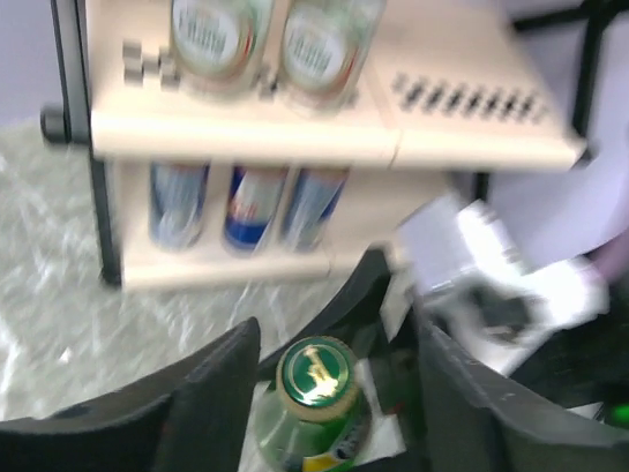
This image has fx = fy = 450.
- Say whether the arm needs to shift left or right to align with the yellow-labelled green bottle at (314, 414). Answer in a sentence.
- It's left for the yellow-labelled green bottle at (314, 414).
- How far is it, along the gripper's heading, from the fingertips to the slim silver-and-blue can at (178, 184)? Tell me briefly.
- 0.236 meters in the pointing direction.
- How far sideways must you move the gripper to be aligned with the green cap at (316, 383)? Tell me briefly.
- From here, 0.011 meters left.
- Ignoring left-right and up-down, how far ahead of the fingers along the tool axis is the green cap at (316, 383)? Tell me briefly.
- Roughly 0.006 meters.
- which way to nudge the arm for the slim silver-and-blue can at (178, 184), left or right
Tell me briefly.
- From what I can see, left.
